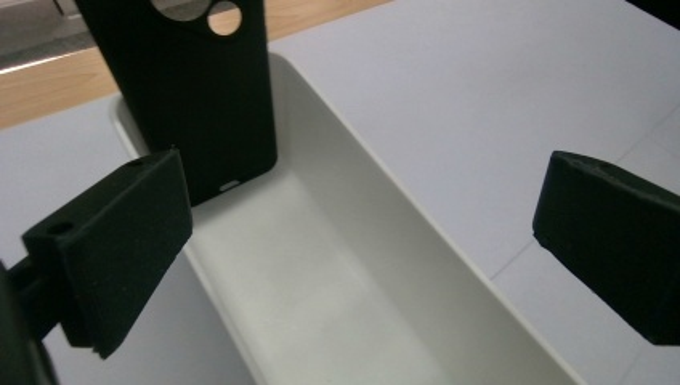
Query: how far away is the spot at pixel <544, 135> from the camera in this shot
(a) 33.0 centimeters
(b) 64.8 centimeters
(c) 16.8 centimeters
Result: a
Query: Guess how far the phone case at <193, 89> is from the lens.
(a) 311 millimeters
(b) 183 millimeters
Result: b
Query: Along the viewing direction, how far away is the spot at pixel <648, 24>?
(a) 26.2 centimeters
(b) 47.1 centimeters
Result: b
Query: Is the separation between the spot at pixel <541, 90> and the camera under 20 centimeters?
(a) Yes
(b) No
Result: b
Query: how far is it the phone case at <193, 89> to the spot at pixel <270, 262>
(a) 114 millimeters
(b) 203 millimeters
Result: a
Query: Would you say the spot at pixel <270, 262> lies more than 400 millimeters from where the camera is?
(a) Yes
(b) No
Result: b
